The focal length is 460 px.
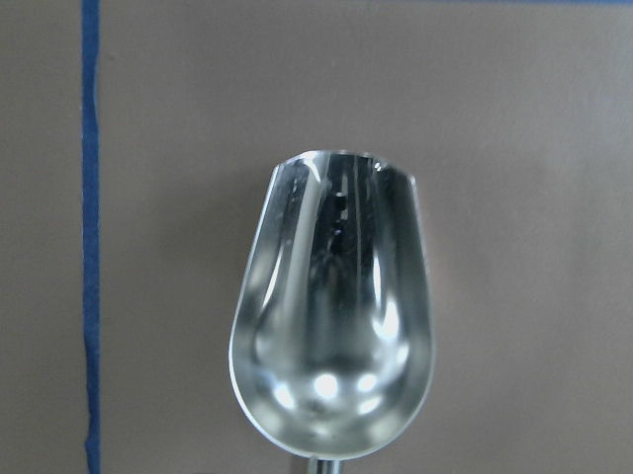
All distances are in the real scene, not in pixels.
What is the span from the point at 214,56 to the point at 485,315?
0.208 metres

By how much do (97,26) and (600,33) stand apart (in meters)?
0.271

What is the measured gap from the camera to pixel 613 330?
0.845ft

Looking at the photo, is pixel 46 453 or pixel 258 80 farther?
pixel 46 453

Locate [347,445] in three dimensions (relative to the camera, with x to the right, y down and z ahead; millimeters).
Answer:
(17, 121, 262)

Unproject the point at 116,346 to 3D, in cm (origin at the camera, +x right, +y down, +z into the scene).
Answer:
(-11.7, 6.4, 26.6)

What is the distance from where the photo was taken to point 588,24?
241 millimetres

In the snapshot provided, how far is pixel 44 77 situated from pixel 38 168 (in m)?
0.050

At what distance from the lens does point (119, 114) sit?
0.253 metres

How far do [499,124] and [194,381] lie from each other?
22.5 cm

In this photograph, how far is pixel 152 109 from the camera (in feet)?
0.827

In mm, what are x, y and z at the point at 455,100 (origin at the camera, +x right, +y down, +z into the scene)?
(74, -73, 247)

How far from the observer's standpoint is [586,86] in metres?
0.245

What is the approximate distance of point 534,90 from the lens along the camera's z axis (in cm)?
24.6

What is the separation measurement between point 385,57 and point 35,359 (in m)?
0.264

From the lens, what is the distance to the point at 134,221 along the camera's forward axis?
0.259m

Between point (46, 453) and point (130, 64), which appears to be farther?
point (46, 453)

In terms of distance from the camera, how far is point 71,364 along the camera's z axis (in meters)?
0.267

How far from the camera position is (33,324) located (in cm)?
26.6

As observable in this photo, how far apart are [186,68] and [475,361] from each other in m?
0.230

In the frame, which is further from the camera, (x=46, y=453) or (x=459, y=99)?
(x=46, y=453)
